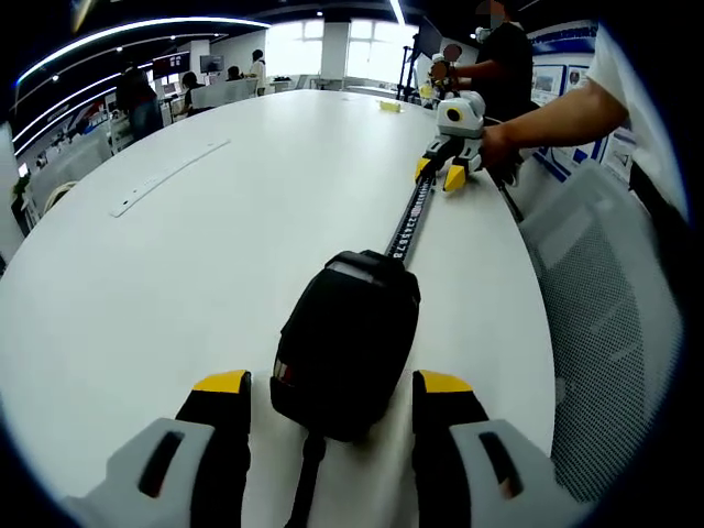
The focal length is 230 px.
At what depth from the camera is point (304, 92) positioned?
1.177 metres

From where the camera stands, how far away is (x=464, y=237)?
24.4 centimetres

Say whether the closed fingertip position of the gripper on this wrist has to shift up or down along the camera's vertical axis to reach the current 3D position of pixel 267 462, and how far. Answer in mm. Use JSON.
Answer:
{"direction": "down", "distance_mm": 50}

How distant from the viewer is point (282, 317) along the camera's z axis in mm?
157

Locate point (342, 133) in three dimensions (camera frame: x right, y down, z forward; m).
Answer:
(0.000, -0.314, 0.470)

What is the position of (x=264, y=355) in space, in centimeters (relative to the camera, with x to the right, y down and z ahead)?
(-5.0, 5.6, 13.6)

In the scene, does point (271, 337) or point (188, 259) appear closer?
point (271, 337)

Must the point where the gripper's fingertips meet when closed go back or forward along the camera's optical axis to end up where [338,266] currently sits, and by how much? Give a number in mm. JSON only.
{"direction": "back", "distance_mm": 34}

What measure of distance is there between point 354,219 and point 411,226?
60 mm

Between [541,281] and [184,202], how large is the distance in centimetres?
48.5

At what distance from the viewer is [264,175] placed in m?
0.294

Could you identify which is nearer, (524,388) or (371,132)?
(524,388)

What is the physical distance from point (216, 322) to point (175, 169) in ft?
1.127

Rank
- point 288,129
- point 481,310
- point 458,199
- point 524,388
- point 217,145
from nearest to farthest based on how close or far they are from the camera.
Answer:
point 524,388 → point 481,310 → point 458,199 → point 217,145 → point 288,129

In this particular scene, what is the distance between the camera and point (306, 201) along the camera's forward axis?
0.837ft

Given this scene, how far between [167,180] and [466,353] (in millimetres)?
462

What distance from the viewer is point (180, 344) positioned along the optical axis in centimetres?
12.9

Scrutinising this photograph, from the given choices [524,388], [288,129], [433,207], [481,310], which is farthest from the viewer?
[288,129]

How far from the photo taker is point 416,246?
221 mm

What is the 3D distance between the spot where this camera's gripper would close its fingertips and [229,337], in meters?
0.086

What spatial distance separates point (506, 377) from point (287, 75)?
6.209 metres

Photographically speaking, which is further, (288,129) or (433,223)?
(288,129)

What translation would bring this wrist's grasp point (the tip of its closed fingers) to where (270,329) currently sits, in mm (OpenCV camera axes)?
(-53, -18, 34)

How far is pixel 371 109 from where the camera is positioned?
0.816m

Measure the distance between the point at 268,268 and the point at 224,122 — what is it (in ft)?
2.138

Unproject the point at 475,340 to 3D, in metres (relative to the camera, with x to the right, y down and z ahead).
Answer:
(0.106, 0.056, 0.156)

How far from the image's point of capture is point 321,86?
13.413ft
